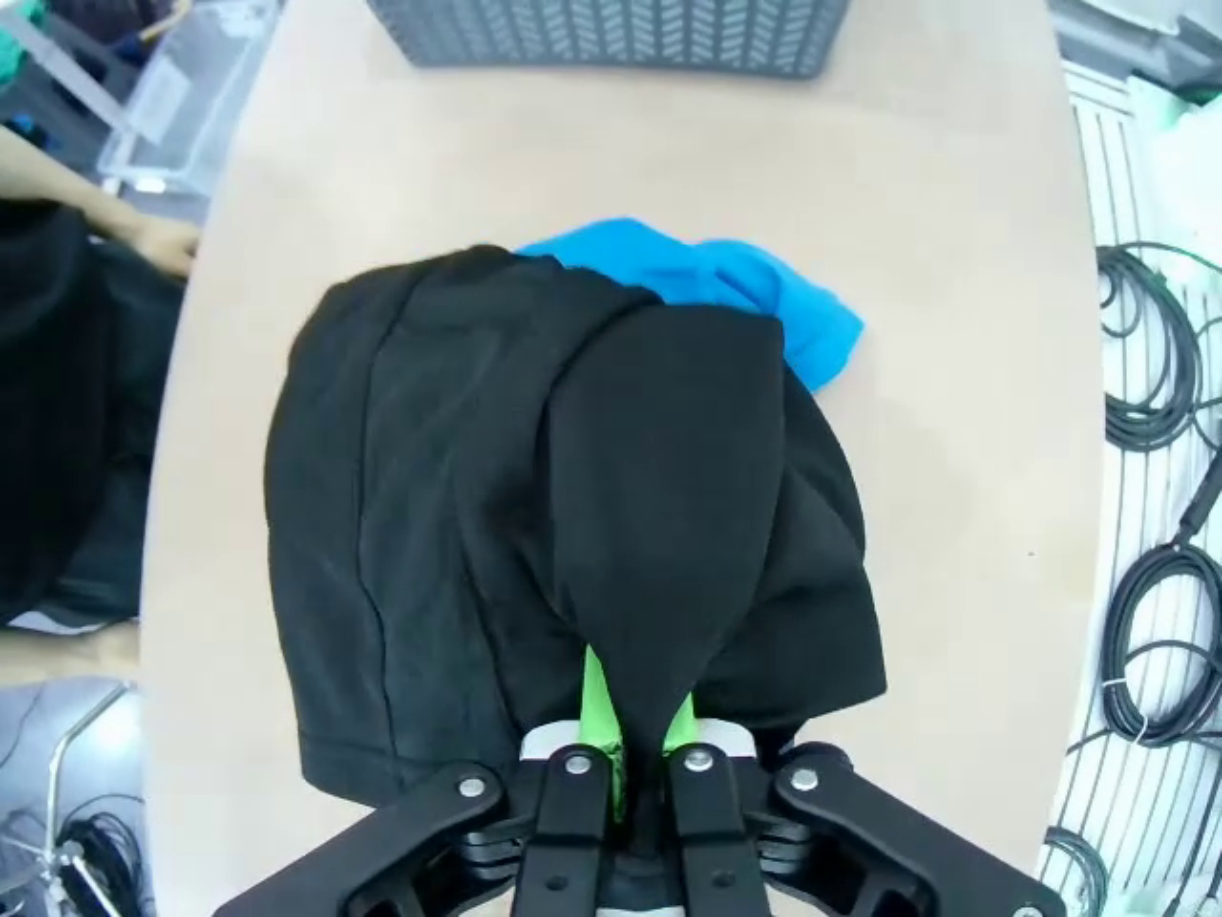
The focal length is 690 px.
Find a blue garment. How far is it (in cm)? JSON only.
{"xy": [736, 276], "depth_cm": 33.7}
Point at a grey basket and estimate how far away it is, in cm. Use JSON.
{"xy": [728, 37], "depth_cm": 34.6}
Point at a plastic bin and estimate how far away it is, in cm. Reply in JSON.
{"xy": [188, 100], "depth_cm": 143.3}
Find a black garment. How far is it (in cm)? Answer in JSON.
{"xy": [86, 310], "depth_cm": 41.5}
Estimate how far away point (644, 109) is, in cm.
38.5
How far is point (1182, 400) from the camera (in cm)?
47.1
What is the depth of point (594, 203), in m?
0.381
